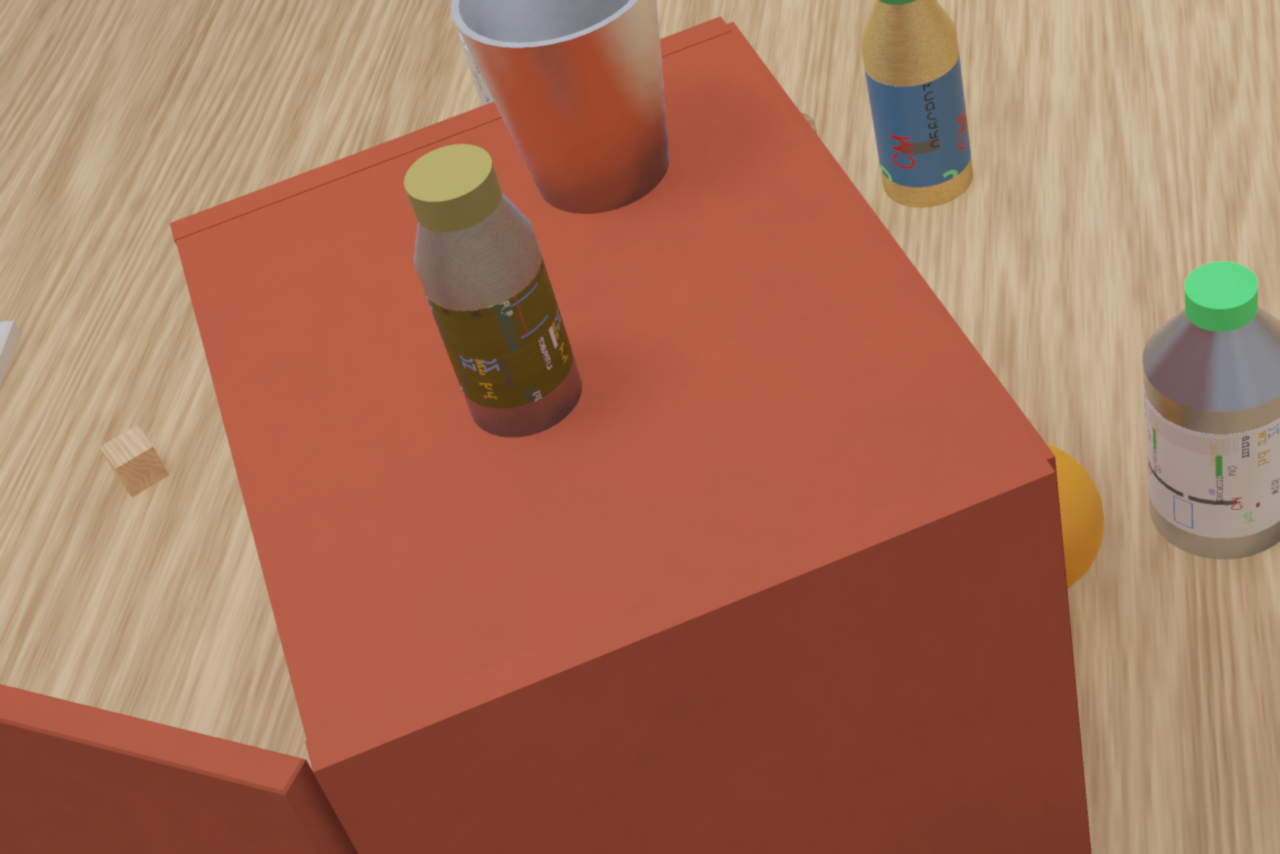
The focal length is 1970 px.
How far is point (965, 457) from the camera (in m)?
0.656
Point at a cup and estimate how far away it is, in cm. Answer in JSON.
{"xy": [576, 93], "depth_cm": 74.0}
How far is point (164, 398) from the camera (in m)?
1.149
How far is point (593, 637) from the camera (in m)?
0.634
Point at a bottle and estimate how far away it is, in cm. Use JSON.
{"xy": [490, 295], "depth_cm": 66.1}
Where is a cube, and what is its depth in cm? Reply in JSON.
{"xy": [134, 461], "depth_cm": 108.2}
